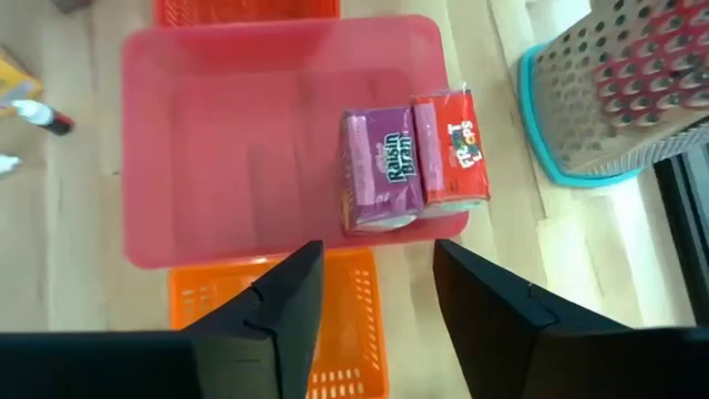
### Which direction along each gripper axis, and how far, to get the fingertips on the small bottle @ (36, 112)? Answer in m. Number only. Count right and up and forward as positive.
(-0.268, +0.018, +0.200)

### Distance of the purple cardboard Raisin Bran box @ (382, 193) from the gripper fingertips? Answer in m. Number only.
0.105

